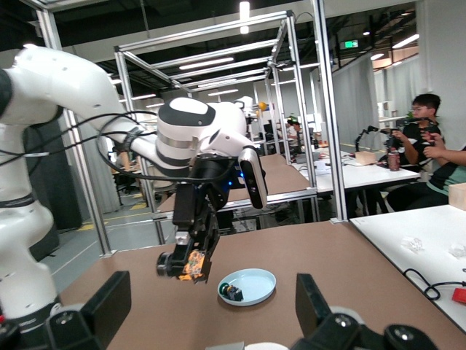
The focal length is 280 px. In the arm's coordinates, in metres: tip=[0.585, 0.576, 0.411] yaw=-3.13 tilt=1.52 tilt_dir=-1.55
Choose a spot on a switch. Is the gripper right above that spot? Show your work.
Switch: pixel (191, 264)
Where the gripper would land: below the image
Offset right in the image ≈ -0.076 m
Offset up in the image ≈ 0.259 m
Image right, in the arm's axes = (cos(yaw), sin(yaw)) = (cos(-3.13), sin(-3.13)) = (-1.000, -0.012)
Image up, in the arm's axes = (-sin(yaw), cos(yaw)) = (0.012, -1.000)
Move = offset right × image right + offset up × image up = -0.076 × (-1.000, -0.012) + 0.259 × (0.012, -1.000) = (0.079, -0.258) m
Target = tip + move = (0.585, 0.576) + (0.079, -0.258) = (0.664, 0.318) m
Distance to move = √(0.079² + (-0.258)²) = 0.270 m
Lined up (within 0.02 m)? 0.270 ≥ 0.02, so no
